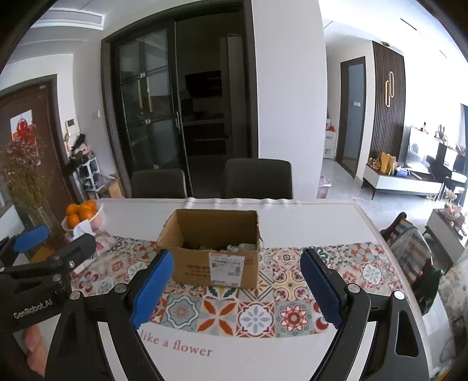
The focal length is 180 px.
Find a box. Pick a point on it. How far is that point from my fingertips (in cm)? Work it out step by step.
Where the fingertips would meet: pixel (238, 251), depth ≈ 12.9 cm
Box: pixel (212, 229), depth ≈ 52.3 cm
Forward = object depth - fingertip depth = 52.3 - 12.9 = 39.4 cm
Right of the fingertips ≈ -7.2 cm
Down from the fingertips ≈ 4.5 cm
Distance = √(forward² + right² + down²) = √(39.4² + (-7.2)² + 4.5²) = 40.3 cm
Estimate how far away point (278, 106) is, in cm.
131.5
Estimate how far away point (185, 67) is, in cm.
257.6
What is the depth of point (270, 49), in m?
1.048
